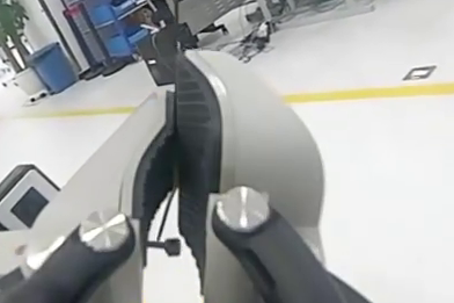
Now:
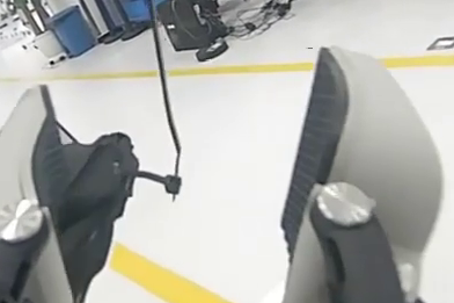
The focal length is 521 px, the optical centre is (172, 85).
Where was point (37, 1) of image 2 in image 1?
[17, 39]
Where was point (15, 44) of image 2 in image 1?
out of view
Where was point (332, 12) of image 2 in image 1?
[309, 43]
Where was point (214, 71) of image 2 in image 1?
hidden
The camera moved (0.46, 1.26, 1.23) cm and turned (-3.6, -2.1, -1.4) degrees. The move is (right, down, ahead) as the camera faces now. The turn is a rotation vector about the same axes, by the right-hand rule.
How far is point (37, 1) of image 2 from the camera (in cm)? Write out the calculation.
Match in image 1: (17, 39)
Lens distortion: small
Without the rotation = (17, 39) rotated by (3.6, 2.1, 1.4) degrees = (38, 3)
Parallax in y = 3 - 1 = 2 px, too small to triangulate
Depth ≈ 573.3 cm
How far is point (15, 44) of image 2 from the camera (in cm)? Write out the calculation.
Match in image 1: out of view, so can't triangulate
Depth ≈ 672.9 cm
